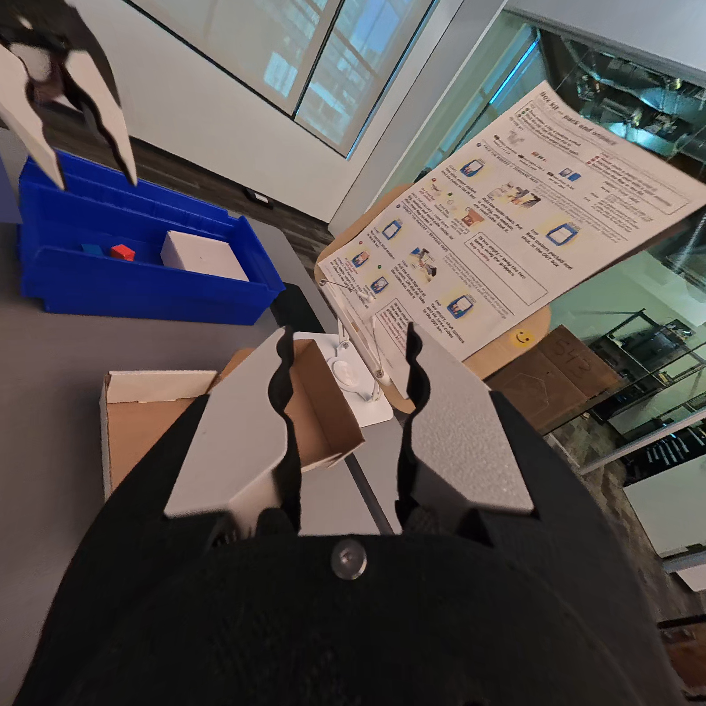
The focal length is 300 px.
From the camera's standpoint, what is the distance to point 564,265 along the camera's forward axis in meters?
0.363

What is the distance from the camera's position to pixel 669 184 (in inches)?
14.14

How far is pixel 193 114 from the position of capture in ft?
7.604

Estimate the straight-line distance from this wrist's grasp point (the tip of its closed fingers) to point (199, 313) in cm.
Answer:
38.1

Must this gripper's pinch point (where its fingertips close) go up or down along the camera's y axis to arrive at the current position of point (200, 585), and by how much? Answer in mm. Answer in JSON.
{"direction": "down", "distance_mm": 50}

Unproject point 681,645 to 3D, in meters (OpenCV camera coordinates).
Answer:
(1.979, 1.762, 1.782)

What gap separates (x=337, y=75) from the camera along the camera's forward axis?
263.7 centimetres

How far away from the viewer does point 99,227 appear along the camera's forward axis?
0.462 metres

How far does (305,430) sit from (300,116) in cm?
329.4

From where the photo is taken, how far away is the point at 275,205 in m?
3.188

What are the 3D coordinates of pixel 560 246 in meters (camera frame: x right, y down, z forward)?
(0.260, -0.134, 0.372)

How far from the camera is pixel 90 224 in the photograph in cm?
45.3

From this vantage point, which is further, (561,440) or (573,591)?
(561,440)

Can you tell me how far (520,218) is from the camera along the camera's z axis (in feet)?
1.317

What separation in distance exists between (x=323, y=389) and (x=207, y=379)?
14.2 centimetres

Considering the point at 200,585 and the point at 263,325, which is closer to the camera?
the point at 200,585

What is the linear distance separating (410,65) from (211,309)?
11.792 feet

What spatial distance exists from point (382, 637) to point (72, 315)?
18.76 inches

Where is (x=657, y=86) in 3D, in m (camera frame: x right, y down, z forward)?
(2.506, -2.194, 2.436)

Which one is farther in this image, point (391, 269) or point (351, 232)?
point (351, 232)

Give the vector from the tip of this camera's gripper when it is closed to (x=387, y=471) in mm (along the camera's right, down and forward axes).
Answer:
(58, 211, 341)

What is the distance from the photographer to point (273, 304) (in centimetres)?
61.9

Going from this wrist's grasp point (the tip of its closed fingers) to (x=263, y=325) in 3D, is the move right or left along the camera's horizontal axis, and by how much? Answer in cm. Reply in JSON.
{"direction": "left", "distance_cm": 16.6}

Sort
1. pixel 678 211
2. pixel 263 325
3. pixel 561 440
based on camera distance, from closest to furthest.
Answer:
pixel 678 211, pixel 263 325, pixel 561 440

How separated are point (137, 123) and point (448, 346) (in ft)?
9.931

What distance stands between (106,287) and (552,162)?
1.977 feet

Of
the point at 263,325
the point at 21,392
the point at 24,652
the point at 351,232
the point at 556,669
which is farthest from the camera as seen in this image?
the point at 263,325
